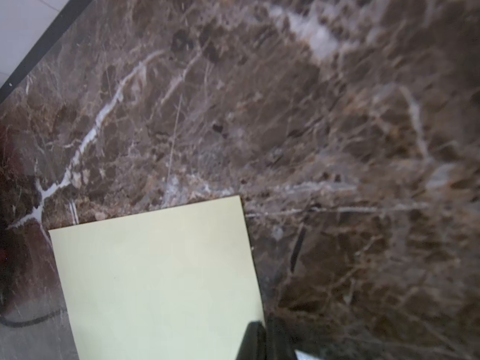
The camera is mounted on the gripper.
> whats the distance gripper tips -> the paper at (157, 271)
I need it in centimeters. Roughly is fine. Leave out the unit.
7
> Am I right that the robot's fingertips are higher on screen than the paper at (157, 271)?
no
